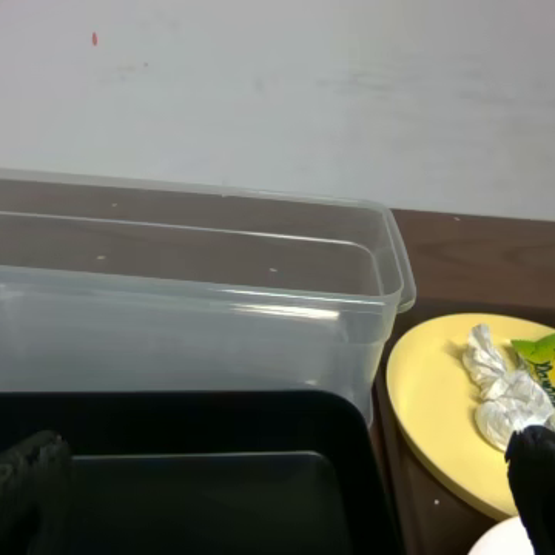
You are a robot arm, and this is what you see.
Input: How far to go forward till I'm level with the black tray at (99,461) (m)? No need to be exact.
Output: 0.13 m.
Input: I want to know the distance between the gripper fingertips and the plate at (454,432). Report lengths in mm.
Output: 248 mm.
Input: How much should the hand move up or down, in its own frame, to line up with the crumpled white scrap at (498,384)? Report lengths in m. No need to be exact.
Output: Down by 0.12 m.
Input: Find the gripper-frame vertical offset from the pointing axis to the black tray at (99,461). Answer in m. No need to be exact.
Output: Down by 0.14 m.
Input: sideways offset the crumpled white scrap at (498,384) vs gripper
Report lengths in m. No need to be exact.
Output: Right by 0.13 m.
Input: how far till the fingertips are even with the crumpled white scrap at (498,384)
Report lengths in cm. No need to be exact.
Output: 18 cm.
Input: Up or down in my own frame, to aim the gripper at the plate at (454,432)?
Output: Down.
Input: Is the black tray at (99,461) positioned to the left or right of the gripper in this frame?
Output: Left.
